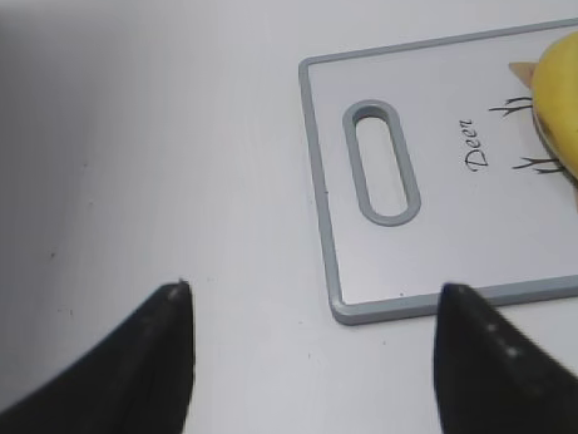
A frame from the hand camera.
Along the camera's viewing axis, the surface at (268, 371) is 0.35 meters out.
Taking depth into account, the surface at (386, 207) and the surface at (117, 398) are 0.32 meters apart.
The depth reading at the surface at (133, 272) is 0.39 meters.
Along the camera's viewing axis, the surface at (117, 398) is 0.08 meters out.
